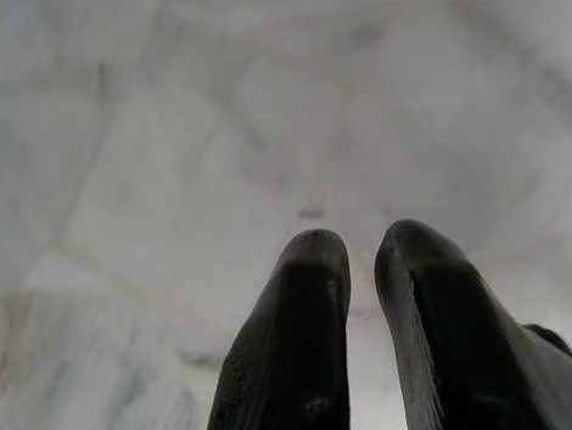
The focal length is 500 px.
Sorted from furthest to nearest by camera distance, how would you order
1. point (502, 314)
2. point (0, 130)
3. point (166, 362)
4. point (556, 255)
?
point (0, 130) > point (166, 362) > point (556, 255) > point (502, 314)

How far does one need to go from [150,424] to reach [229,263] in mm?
257

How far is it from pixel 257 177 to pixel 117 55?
1.093 feet

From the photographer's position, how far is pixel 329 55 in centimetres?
69.1

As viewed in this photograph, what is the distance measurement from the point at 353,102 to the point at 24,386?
0.649 meters

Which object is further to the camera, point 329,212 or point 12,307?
point 12,307

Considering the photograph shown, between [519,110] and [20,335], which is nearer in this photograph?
[519,110]

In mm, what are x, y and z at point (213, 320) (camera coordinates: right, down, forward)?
(-101, 149, 707)

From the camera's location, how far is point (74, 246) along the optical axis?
2.626ft

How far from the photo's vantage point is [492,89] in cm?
63.5

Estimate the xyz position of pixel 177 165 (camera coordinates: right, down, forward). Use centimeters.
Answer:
(-16.1, -7.4, 75.4)

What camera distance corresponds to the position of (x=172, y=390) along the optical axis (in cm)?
71.7

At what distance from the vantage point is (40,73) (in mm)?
852

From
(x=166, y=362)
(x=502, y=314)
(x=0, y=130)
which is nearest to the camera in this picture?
(x=502, y=314)

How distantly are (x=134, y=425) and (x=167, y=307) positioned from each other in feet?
0.575

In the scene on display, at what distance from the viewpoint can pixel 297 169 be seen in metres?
0.686

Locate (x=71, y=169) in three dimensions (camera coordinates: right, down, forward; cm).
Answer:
(-34.4, -7.2, 82.5)

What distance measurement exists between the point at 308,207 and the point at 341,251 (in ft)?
1.919

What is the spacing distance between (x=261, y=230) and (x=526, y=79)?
0.409 metres

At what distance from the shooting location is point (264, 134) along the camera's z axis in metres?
0.705

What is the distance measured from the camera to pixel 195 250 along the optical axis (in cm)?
72.3

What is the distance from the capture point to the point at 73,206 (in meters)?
0.815
